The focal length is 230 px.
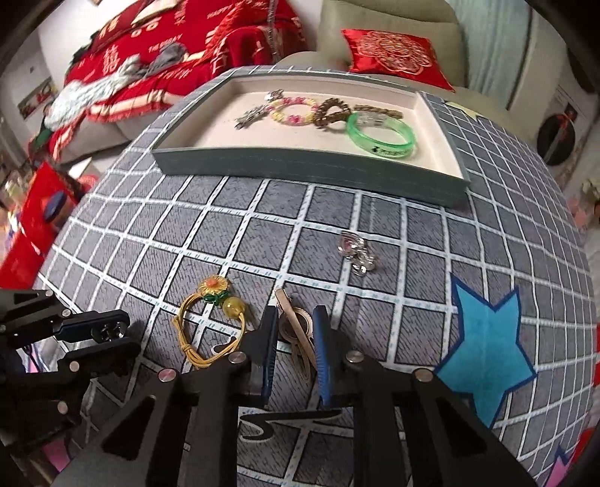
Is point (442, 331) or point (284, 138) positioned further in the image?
point (284, 138)

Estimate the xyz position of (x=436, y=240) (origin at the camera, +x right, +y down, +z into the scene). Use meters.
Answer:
(0.111, -0.012, 0.156)

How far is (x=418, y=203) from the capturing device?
174mm

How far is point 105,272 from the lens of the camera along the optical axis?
157 millimetres

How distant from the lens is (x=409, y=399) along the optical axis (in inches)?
2.44

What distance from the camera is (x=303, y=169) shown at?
17.5 centimetres

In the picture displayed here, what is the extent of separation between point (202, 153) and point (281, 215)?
3.52 inches

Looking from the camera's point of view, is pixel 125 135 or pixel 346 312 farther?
pixel 125 135

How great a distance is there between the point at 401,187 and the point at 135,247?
0.230 meters

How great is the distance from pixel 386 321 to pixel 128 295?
0.187 m

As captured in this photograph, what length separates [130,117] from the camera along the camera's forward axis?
0.872 metres

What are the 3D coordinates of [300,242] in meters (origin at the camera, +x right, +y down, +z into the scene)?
(0.004, -0.009, 0.160)

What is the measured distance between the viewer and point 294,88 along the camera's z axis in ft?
0.921

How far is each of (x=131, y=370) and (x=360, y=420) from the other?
0.151m

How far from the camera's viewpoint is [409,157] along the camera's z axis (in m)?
0.201

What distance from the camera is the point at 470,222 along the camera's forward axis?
0.534 feet

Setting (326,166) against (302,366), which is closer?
(302,366)

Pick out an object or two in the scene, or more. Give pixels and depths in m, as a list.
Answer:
- gold clip [297,326]: 0.127 m
- tray [306,168]: 0.173 m
